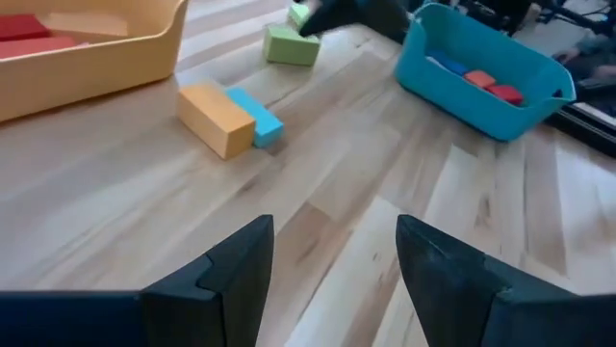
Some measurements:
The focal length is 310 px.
- Suppose a robot labels objects in order along a horizontal pass, and the teal block seen at (268, 130) gets an earlier label than the small red block seen at (512, 93). Did it start at the left or right?
A) left B) right
- A) left
- Suppose this photo were printed on window glass so it reads correctly from indoors. Seen from indoors, is the teal block seen at (268, 130) to the left or right of the orange block seen at (479, 76)?
A) right B) left
- B) left
- If I tell someone to run a cable straight from the camera to one object, which needs less cable, the orange-yellow block seen at (217, 120) or the orange block seen at (479, 76)?
A) the orange block B) the orange-yellow block
- B) the orange-yellow block
- If the aim is to nudge the orange-yellow block seen at (217, 120) so it ends up nearer the orange block seen at (479, 76), should the gripper contact the orange-yellow block seen at (217, 120) on its left or right side from the camera's perspective?
A) right B) left
- B) left
- Which way, right or left, should the small red block seen at (512, 93) be pushed, as seen from the camera, to bring it to the middle of the picture?
A) left B) right
- A) left
